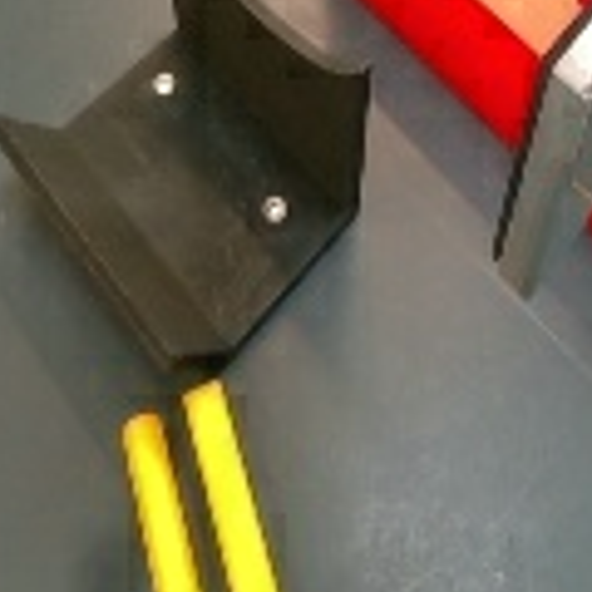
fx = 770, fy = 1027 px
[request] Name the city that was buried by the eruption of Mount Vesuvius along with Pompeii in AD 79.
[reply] Herculaneum was also buried by the eruption of Mount Vesuvius in AD 79.
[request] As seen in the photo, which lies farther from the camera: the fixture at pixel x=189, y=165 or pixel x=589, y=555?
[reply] the fixture at pixel x=189, y=165
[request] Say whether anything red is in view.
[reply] Yes, at the top right.
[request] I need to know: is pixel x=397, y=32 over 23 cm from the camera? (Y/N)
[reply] Y
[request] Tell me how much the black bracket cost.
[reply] Can't tell from the photo.
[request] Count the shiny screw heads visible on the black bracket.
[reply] There are two shiny screw heads on the black bracket.
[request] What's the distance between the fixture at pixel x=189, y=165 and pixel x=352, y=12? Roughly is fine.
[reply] approximately 11 cm
